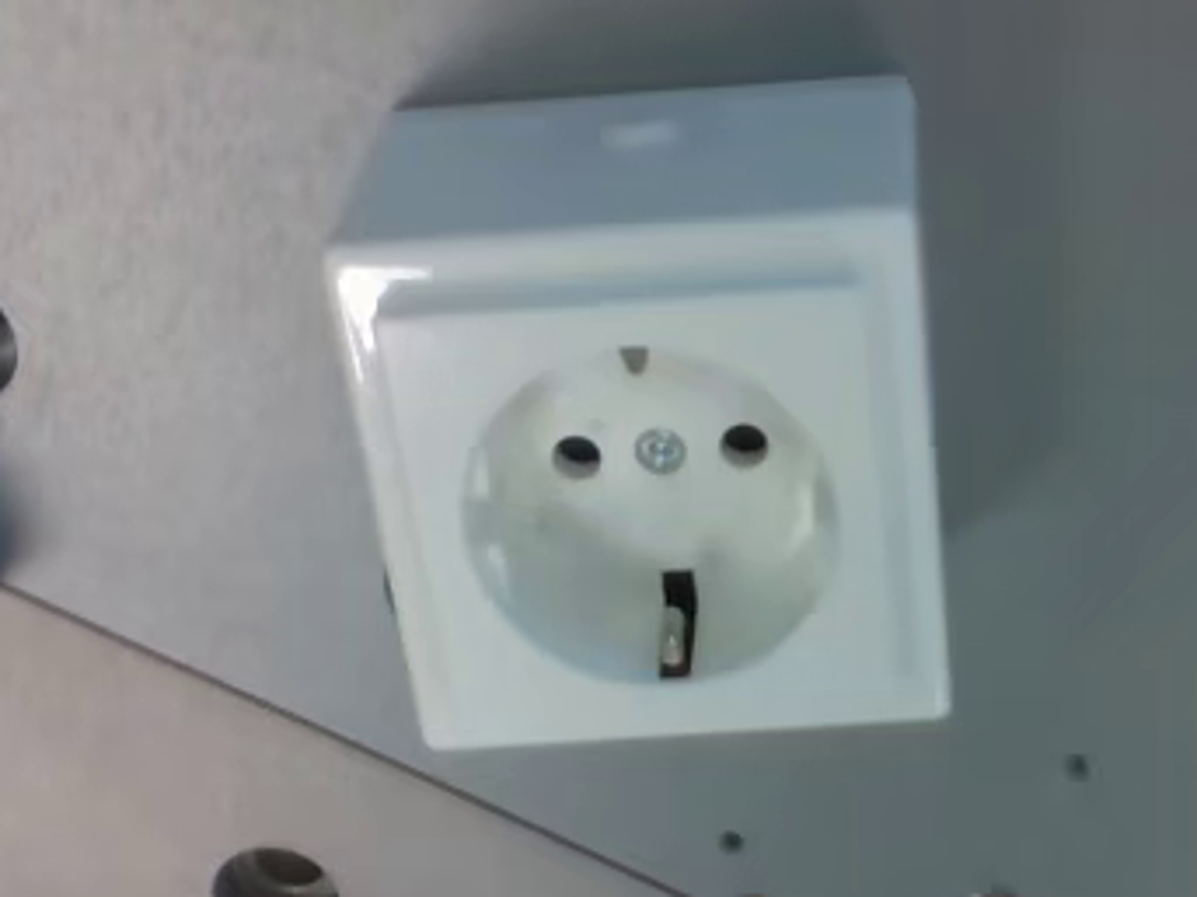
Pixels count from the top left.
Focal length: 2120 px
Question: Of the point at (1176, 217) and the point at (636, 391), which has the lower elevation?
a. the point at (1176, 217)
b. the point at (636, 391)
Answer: a. the point at (1176, 217)

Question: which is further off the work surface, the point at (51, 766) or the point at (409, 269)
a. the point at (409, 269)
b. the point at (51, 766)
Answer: a. the point at (409, 269)

